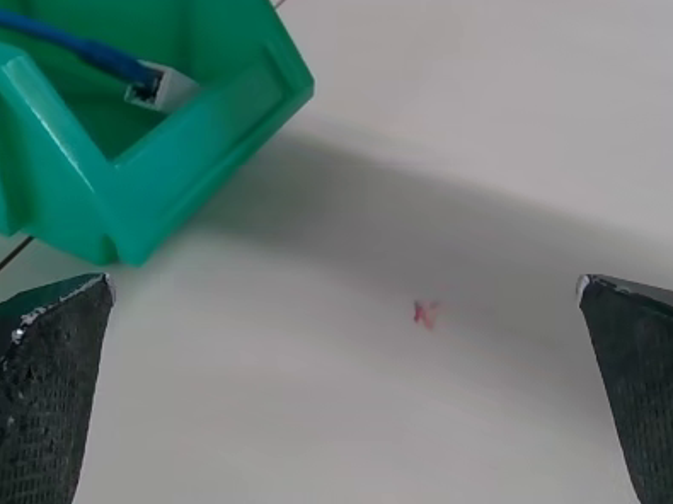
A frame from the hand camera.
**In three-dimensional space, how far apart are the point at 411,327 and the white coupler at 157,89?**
roughly 13.1 centimeters

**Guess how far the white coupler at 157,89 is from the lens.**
roughly 25.2 centimeters

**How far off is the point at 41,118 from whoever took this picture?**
roughly 16.4 centimeters

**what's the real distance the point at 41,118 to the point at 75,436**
roughly 10.9 centimeters

